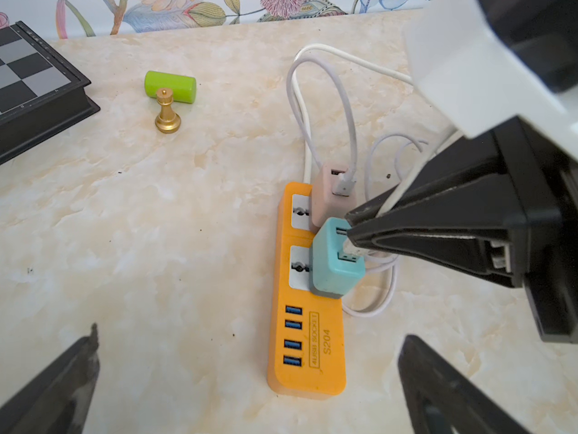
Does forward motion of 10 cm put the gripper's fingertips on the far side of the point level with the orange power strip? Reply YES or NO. YES
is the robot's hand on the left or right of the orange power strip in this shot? Left
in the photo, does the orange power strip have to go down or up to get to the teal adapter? Up
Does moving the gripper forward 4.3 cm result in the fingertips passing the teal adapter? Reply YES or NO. NO
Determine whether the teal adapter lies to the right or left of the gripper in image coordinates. Right
